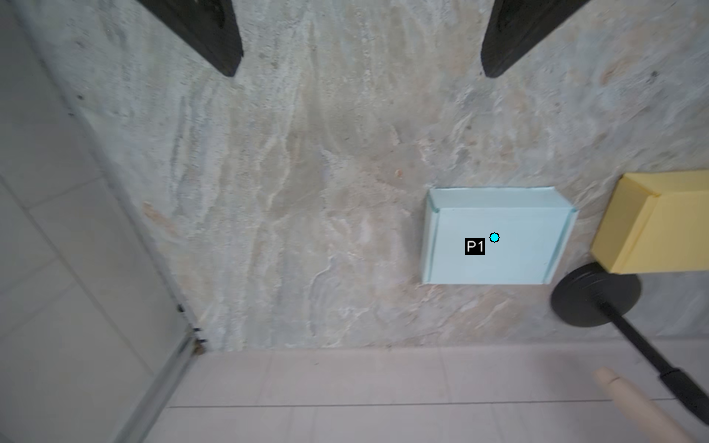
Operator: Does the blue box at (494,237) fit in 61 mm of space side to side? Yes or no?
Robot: No.
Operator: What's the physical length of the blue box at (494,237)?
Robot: 164 mm.
